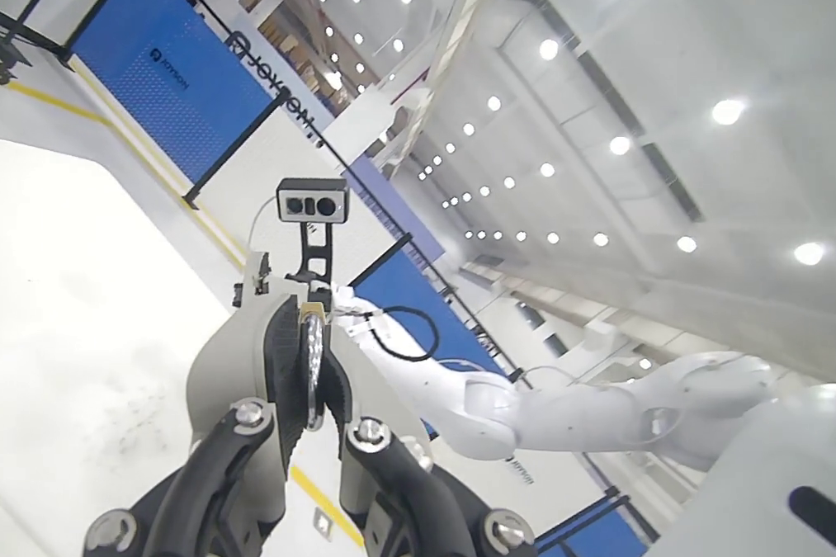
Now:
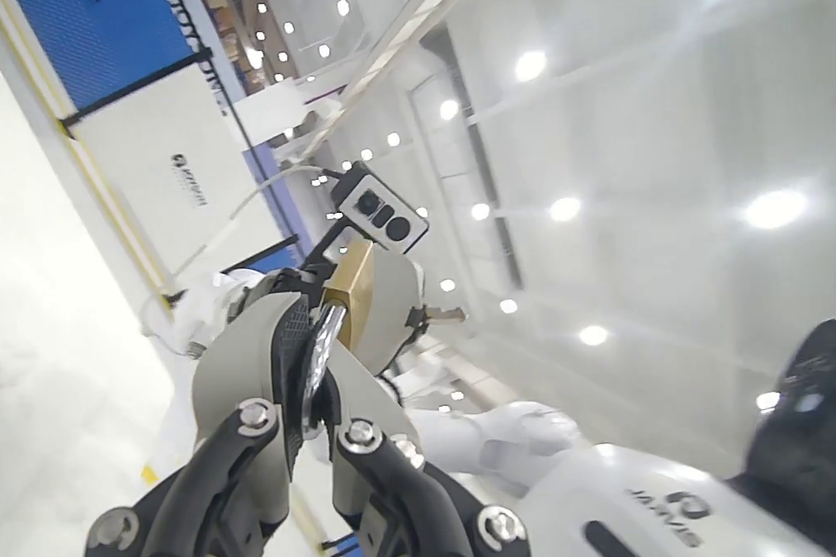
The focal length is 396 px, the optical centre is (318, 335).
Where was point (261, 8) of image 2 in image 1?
[328, 32]
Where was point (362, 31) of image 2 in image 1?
[431, 10]
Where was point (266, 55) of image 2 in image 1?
[344, 73]
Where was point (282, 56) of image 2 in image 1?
[359, 67]
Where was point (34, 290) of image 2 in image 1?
[160, 342]
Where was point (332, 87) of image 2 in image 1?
[415, 77]
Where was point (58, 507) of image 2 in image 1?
hidden
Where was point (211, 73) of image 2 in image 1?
[297, 110]
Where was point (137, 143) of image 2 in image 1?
[248, 195]
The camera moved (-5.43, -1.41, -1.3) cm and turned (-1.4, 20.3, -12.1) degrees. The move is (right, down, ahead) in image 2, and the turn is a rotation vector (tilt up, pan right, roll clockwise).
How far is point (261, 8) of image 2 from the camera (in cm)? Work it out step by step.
Same point in image 1: (328, 32)
Lens distortion: too large to triangulate
Depth by eye ≈ 554.1 cm
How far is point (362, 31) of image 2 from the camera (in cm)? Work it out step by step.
Same point in image 1: (431, 10)
Lens distortion: too large to triangulate
Depth by eye ≈ 477.9 cm
